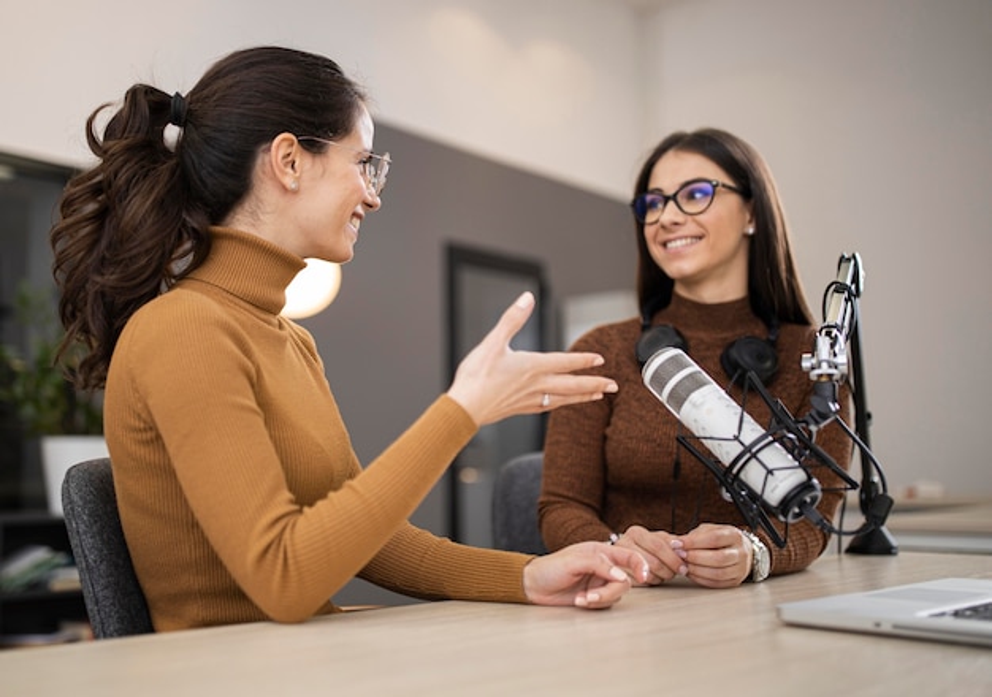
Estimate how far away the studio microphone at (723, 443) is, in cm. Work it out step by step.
Edge pixels: (649, 355), (807, 508)
Real span parallel to the image plane ≈ 25.2 cm
Span in pixels = sqrt((807 - 649)^2 + (508 - 355)^2) = 220 px
Focal length ≈ 990 px
Depth = focal length * real span / span in pixels = 990 * 25.2 / 220 = 113.4 cm
